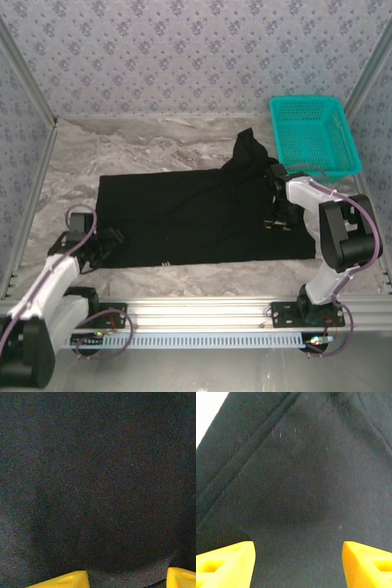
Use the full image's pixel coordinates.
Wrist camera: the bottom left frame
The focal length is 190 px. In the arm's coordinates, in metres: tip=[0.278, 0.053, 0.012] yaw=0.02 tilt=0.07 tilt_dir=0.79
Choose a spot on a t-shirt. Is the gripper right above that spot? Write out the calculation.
T-shirt: pixel (125, 477)
Spot straight below the gripper: (127, 577)
Offset right in the picture ~ 0.000 m
Offset up in the picture ~ 0.052 m
Picture right, in the arm's axes = (cos(yaw), sin(yaw)) = (cos(0.02), sin(0.02)) = (1.000, 0.020)
Picture up, in the arm's axes = (-sin(yaw), cos(yaw)) = (-0.020, 1.000)
Move = offset right * picture right + offset up * picture up = 0.000 * (1.000, 0.020) + 0.052 * (-0.020, 1.000) = (-0.001, 0.052) m
Target = tip + move = (0.278, 0.053) + (-0.001, 0.052) = (0.277, 0.105) m
Distance to move = sqrt((-0.001)**2 + 0.052**2) = 0.052 m
Lined up (within 0.02 m)? 0.052 >= 0.02, so no
